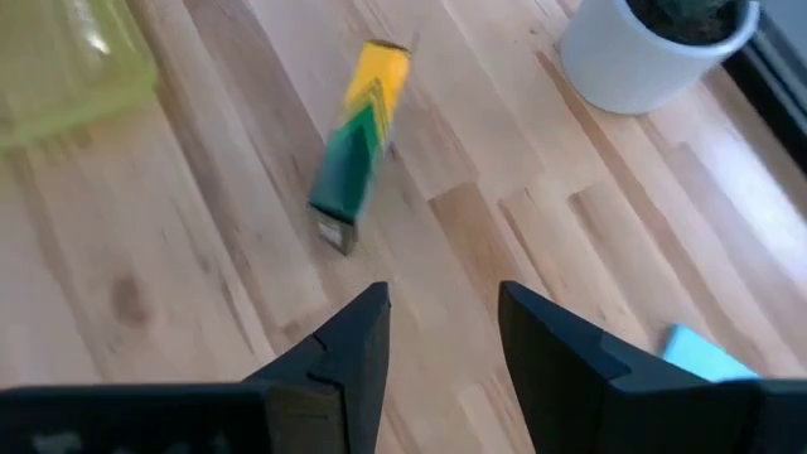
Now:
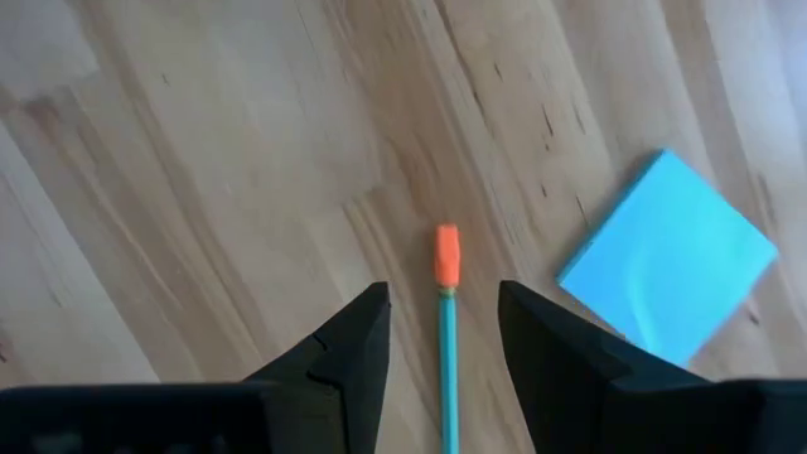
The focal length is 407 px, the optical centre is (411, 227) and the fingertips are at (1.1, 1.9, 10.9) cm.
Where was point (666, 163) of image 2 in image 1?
[684, 334]
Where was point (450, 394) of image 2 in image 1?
out of view
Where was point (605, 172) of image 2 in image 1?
[645, 341]
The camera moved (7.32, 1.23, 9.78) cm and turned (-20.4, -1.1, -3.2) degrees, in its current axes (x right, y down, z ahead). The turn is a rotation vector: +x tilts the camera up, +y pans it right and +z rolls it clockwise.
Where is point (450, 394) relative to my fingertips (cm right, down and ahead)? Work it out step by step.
In image 1: out of view, so can't triangulate
Depth ≈ 18.9 cm
Right of the camera = (x − centre x) × depth / focal length = (450 − 411) × 18.9 / 407 = 1.8 cm
Down from the camera = (y − centre y) × depth / focal length = (394 − 227) × 18.9 / 407 = 7.8 cm
From the fingertips = (right, down, depth) − fingertips = (1.8, 7.8, 18.9) − (1.1, 1.9, 10.9) = (0.7, 5.9, 8.0) cm
Would closing now pinch that exact spot? no
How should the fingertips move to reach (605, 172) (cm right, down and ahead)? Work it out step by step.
In image 1: (645, 341)
Lens distortion: small
Without the rotation = (645, 341) rotated by (20.4, 1.1, 3.2) degrees = (643, 206)
Shift in x = 643 − 605 = 38 px
Pixels from centre = 643 − 411 = 232 px
Depth = (focal length × move right − pixels from centre × move ahead) / shift = (407 × 7.32 − 232 × 9.78) / 38 = (2979.24 − 2268.96) / 38 = 710.28 / 38 = 18.7 cm
Right of the camera = (x − centre x) × depth / focal length = (605 − 411) × 18.7 / 407 = 8.9 cm
Down from the camera = (y − centre y) × depth / focal length = (172 − 227) × 18.7 / 407 = -2.5 cm
From the fingertips = (right, down, depth) − fingertips = (8.9, -2.5, 18.7) − (1.1, 1.9, 10.9) = (7.8, -4.4, 7.8) cm
Would closing now pinch that exact spot? no
